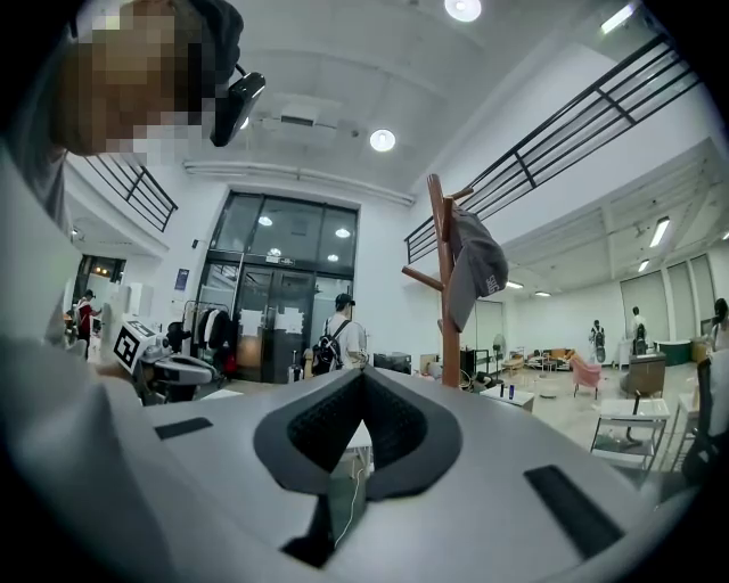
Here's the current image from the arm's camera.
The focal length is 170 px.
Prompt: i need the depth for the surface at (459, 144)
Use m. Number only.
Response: 2.64

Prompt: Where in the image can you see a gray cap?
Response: (477, 263)

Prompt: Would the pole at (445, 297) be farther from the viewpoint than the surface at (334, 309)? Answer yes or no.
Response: no

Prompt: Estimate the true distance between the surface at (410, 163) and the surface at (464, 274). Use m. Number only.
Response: 4.48

